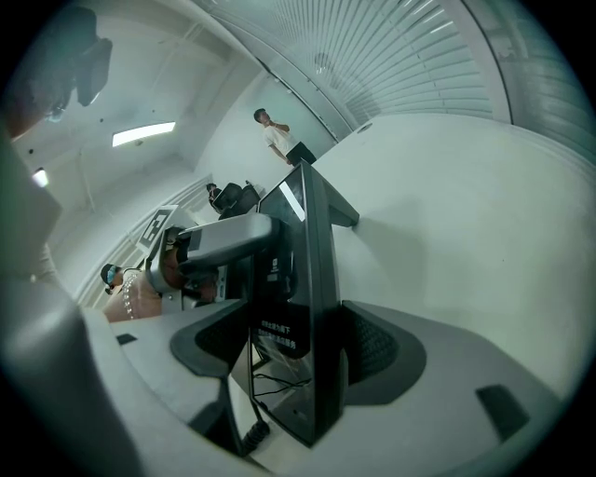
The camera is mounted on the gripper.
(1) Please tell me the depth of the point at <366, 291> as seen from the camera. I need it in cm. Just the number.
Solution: 13.1
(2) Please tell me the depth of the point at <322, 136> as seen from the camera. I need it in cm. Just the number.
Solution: 274.7
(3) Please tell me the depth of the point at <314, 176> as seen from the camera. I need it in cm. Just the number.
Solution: 12.2
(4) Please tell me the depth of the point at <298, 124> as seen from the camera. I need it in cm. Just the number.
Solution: 260.7
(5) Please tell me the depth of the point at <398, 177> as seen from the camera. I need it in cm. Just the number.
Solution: 18.3
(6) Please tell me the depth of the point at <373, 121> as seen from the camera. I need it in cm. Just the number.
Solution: 43.6
